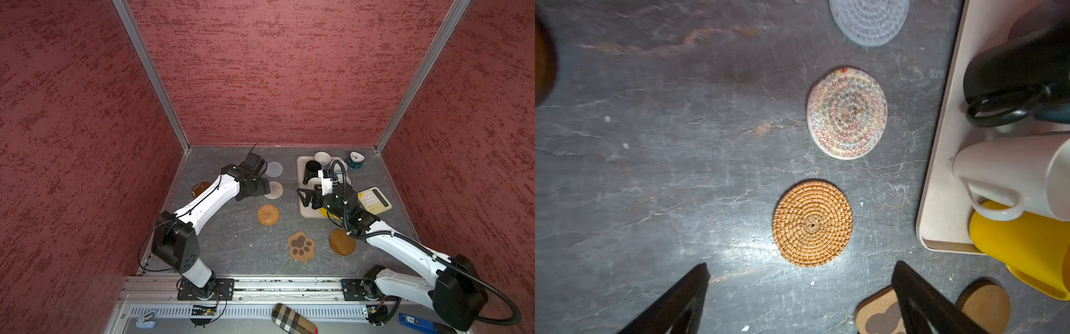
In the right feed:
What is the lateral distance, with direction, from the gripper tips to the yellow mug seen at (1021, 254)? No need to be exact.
right: 27 cm

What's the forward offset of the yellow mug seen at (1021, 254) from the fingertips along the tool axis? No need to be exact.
approx. 10 cm

